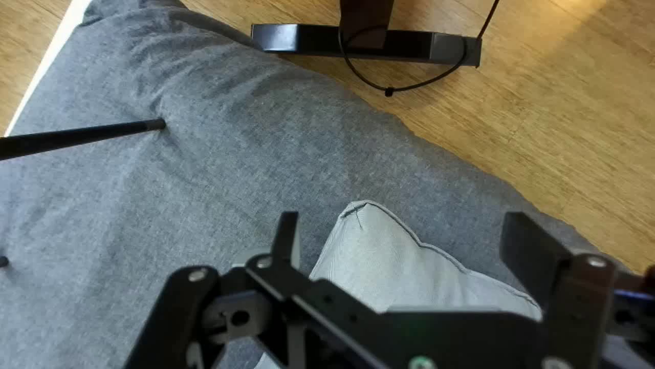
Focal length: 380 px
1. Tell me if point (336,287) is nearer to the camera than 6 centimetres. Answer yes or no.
No.
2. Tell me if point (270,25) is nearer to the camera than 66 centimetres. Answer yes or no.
No.
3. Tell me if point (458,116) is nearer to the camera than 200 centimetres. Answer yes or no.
Yes.
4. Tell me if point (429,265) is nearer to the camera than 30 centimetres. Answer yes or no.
No.
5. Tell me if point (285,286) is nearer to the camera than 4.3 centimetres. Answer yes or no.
No.
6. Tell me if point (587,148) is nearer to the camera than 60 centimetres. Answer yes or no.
No.
